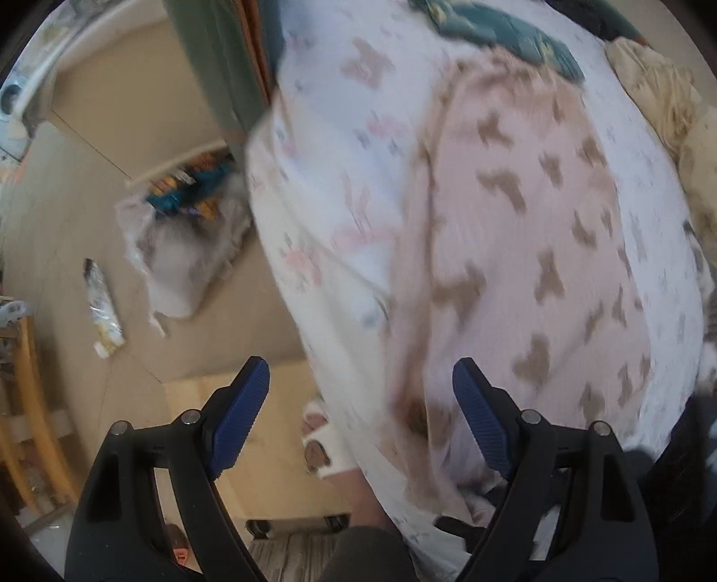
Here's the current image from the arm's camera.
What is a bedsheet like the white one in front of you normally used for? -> Covering a mattress
Which one is more distant from the lens: the white flowered bedsheet seen at (331, 148) or the white plastic bag seen at (187, 250)? -> the white plastic bag
What depth would a depth sensor at the camera report for the pants seen at (529, 233)? -> 20.4 cm
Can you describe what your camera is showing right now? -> A pink garment with brown animal-like shapes lies on a white floral bedsheet, with a tiled floor and a bag to the left and my two gripper fingers in the foreground.
Guess how far the spot at pixel (399, 380) is from the lens. -> 15.3 cm
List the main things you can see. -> Pink patterned garment, floral bedsheet, plastic bag, tiled floor, gripper fingers
